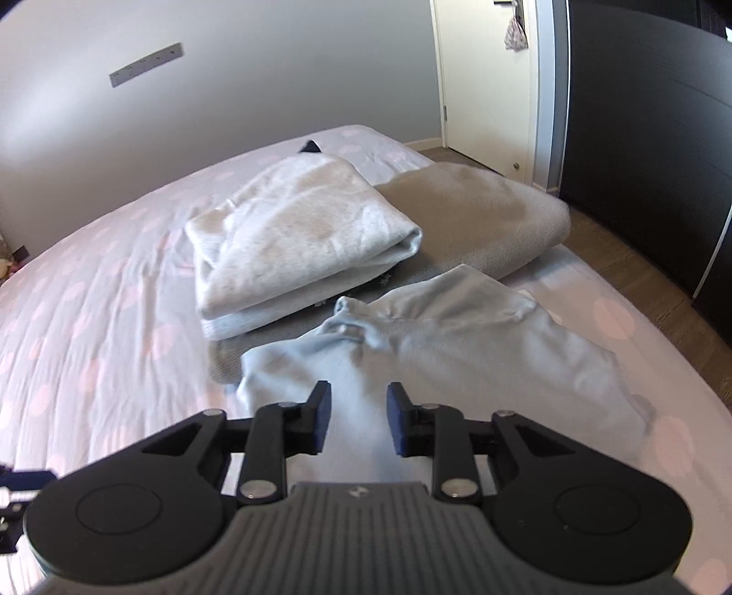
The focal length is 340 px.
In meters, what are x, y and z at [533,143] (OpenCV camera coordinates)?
(0.849, -0.805, 1.387)

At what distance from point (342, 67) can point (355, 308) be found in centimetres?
189.5

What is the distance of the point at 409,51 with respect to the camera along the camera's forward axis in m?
1.619

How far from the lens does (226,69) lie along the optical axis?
139.2 cm

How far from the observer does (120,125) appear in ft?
4.381

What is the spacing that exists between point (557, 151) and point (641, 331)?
133.6 cm

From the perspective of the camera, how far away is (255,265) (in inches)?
13.28

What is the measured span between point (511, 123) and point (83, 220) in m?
2.501

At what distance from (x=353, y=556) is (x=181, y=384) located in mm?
430

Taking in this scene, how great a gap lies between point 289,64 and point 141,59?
0.841m

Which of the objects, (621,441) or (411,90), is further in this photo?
(411,90)

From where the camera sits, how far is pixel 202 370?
412mm

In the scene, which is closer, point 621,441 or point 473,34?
point 621,441

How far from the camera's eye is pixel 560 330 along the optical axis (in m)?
0.269

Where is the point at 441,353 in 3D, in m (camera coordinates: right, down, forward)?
(0.062, 0.034, 0.252)

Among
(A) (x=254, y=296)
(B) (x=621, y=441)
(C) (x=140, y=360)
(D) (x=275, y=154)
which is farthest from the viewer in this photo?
(D) (x=275, y=154)

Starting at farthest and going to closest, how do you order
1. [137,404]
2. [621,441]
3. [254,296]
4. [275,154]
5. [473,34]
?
[473,34]
[275,154]
[137,404]
[254,296]
[621,441]

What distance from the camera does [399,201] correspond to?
1.616 ft

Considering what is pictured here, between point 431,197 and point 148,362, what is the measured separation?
19.16 inches

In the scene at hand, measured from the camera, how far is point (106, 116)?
1267 mm

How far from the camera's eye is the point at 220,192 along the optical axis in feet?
2.773

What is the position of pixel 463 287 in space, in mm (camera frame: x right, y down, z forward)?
(95, -20, 306)

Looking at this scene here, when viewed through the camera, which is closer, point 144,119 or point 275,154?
point 275,154
